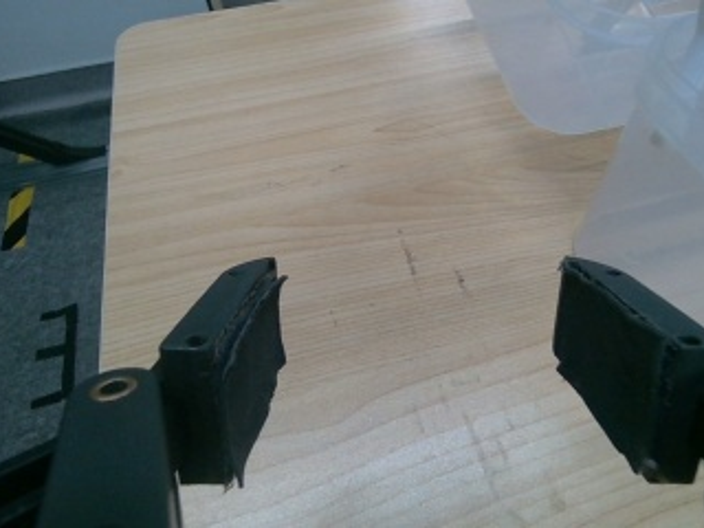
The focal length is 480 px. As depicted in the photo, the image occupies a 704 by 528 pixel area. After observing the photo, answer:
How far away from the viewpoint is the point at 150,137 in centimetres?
30.3

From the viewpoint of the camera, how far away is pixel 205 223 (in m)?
0.260

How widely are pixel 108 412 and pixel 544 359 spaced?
0.603ft

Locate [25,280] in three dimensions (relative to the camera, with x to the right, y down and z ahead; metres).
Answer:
(-0.667, 0.034, 0.997)

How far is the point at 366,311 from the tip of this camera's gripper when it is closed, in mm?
112

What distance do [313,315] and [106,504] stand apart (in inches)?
6.85

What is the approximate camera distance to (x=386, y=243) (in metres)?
0.246

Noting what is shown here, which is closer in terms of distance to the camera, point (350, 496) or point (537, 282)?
point (350, 496)

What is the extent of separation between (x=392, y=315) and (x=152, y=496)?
175mm

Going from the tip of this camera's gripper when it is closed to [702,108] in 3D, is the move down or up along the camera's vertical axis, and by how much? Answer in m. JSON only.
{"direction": "up", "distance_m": 0.055}

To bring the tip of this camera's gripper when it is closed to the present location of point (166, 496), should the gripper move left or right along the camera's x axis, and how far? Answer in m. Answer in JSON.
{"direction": "left", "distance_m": 0.034}

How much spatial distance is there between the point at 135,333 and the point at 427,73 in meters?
0.247

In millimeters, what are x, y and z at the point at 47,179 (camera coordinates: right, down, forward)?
(-726, -202, 1161)

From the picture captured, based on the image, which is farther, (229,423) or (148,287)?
(148,287)

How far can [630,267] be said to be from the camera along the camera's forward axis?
0.197 metres

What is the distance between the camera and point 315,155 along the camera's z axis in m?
0.287

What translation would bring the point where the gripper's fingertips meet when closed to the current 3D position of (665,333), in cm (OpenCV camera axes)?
(3.3, 0.3, -4.3)

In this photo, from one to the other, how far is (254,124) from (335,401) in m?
0.189

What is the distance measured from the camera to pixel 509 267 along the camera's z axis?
233 mm

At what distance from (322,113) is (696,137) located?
0.216m

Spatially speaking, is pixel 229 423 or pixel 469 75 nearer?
pixel 229 423

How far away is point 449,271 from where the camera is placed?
23.4 cm

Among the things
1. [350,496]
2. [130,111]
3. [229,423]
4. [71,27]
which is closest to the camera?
[229,423]

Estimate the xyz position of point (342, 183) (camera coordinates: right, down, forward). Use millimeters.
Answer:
(-5, -46, 272)

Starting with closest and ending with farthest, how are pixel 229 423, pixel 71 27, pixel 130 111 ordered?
pixel 229 423 < pixel 130 111 < pixel 71 27

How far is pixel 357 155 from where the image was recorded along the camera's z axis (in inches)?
11.22

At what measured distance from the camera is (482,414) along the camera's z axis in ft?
0.632
